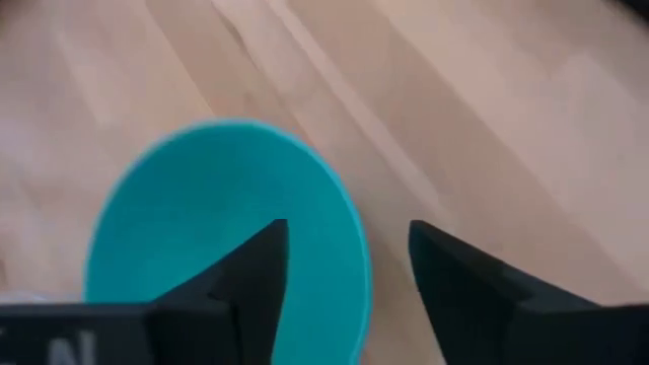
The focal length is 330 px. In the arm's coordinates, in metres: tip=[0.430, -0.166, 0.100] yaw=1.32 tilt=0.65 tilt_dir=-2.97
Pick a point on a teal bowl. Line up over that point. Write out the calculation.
Teal bowl: at (233, 175)
Where the gripper would land: (388, 245)
Error right in the picture ≈ -0.088 m
Error up in the picture ≈ 0.041 m
Picture right, in the arm's axes = (cos(yaw), sin(yaw)) = (cos(1.32), sin(1.32)) = (0.248, 0.969)
Picture up, in the arm's axes = (-sin(yaw), cos(yaw)) = (-0.969, 0.248)
Move = error right × picture right + error up × picture up = -0.088 × (0.248, 0.969) + 0.041 × (-0.969, 0.248) = (-0.062, -0.075) m
New position = tip + move = (0.430, -0.166) + (-0.062, -0.075) = (0.368, -0.241) m
Distance to move = √((-0.062)² + (-0.075)²) = 0.097 m
Already lined up (within 0.02 m)? 0.097 ≥ 0.02, so no
